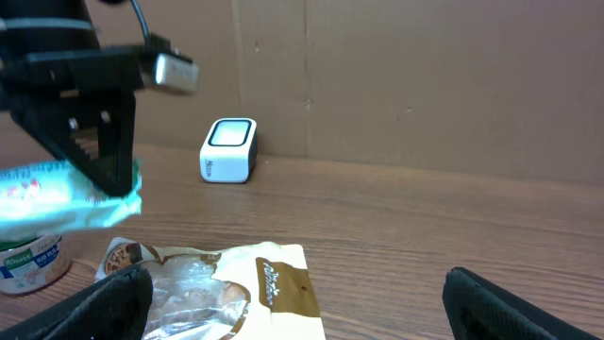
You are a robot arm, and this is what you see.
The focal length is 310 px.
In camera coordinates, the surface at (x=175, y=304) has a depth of 11.2in.
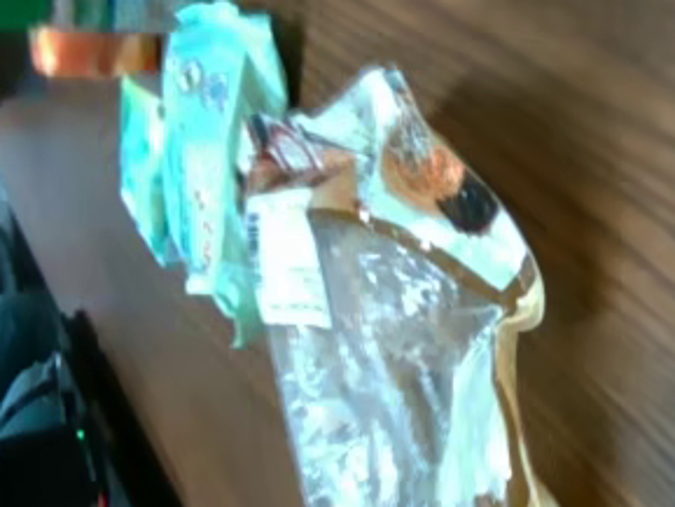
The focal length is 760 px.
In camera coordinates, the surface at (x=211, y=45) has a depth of 11.6in.
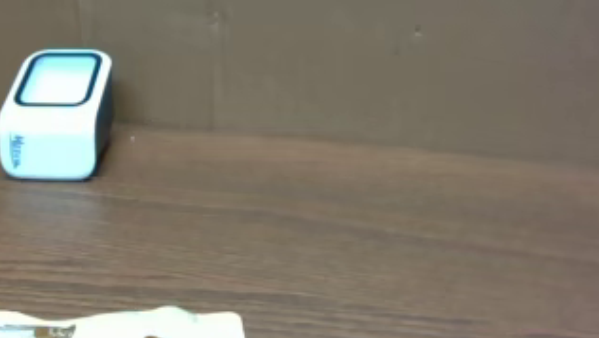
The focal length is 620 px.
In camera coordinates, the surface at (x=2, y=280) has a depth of 15.7in.
